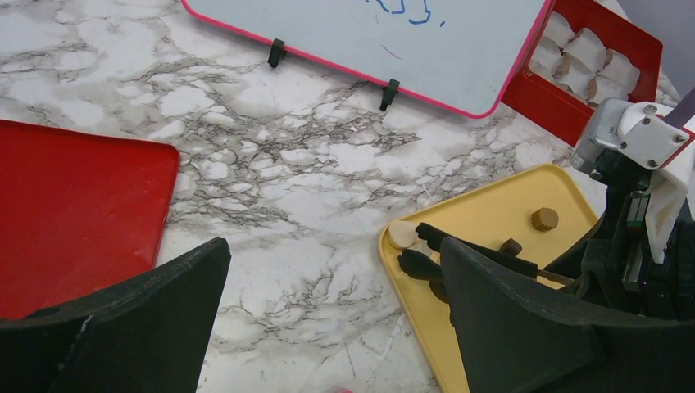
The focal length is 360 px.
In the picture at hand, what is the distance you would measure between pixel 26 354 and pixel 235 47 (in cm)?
47.0

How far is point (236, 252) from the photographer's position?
1.180 ft

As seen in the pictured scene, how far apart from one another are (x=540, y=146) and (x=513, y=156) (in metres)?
0.057

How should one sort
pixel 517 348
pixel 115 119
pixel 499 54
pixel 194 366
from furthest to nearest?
pixel 499 54 → pixel 115 119 → pixel 194 366 → pixel 517 348

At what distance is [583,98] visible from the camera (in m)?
0.556

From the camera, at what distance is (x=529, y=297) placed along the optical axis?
84 mm

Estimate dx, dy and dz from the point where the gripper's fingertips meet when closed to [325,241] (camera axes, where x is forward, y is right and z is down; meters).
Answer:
(0.236, -0.020, 0.026)

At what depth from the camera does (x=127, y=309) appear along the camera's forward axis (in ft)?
0.263

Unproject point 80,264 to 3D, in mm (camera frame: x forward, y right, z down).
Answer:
(321, -247, 59)

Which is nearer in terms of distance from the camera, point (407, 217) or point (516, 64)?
point (407, 217)

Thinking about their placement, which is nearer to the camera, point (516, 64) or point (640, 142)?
point (640, 142)

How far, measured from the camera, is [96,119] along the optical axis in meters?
0.378

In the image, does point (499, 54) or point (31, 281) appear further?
point (499, 54)

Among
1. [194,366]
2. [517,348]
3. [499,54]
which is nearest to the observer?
[517,348]

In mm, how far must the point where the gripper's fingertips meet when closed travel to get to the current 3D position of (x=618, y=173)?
144

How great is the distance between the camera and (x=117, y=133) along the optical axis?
0.378 m

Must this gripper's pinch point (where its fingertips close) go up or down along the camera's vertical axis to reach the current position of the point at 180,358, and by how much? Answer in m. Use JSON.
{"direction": "down", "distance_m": 0.028}

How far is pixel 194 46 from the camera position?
0.443 metres

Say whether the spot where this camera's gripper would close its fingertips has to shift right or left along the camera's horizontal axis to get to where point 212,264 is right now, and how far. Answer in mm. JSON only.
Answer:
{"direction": "left", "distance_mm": 43}

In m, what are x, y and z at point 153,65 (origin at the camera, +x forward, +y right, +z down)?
(0.419, -0.235, -0.161)

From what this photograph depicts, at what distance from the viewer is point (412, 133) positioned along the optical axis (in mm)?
469

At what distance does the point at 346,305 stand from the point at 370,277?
40mm

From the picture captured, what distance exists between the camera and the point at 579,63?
22.84 inches

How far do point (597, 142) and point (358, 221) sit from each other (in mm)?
262

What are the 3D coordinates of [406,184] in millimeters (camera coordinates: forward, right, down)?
(437, 68, -20)

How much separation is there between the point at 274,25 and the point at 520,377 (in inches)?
17.96

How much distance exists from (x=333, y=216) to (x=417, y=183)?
118mm
